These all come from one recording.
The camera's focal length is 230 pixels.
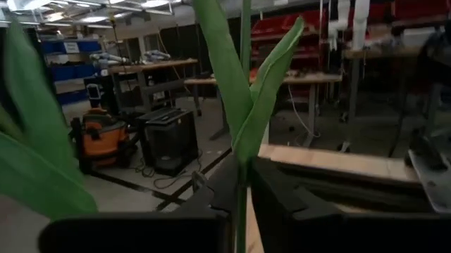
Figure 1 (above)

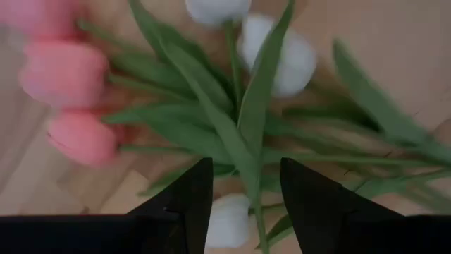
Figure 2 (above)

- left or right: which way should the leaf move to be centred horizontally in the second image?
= left
